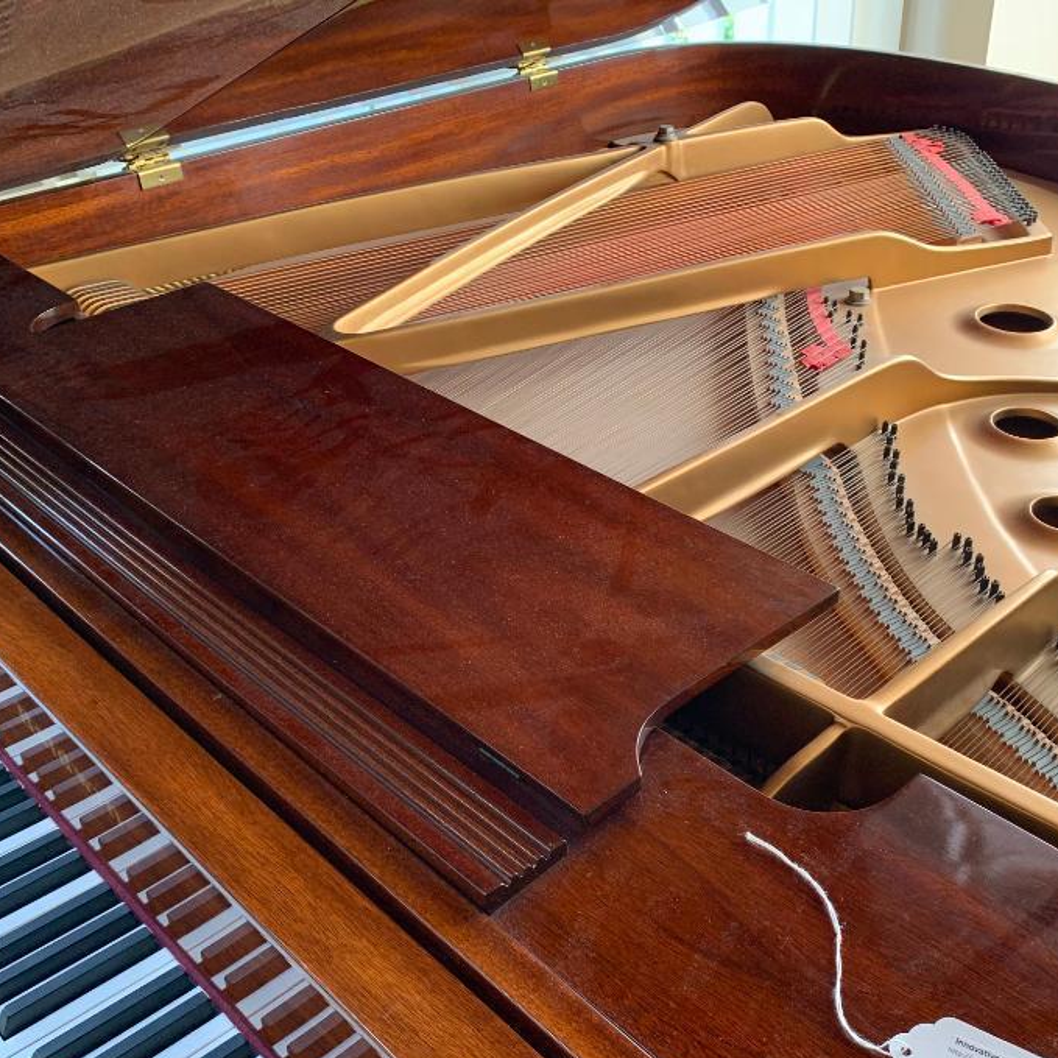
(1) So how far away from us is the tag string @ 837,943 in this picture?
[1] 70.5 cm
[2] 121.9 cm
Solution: 1
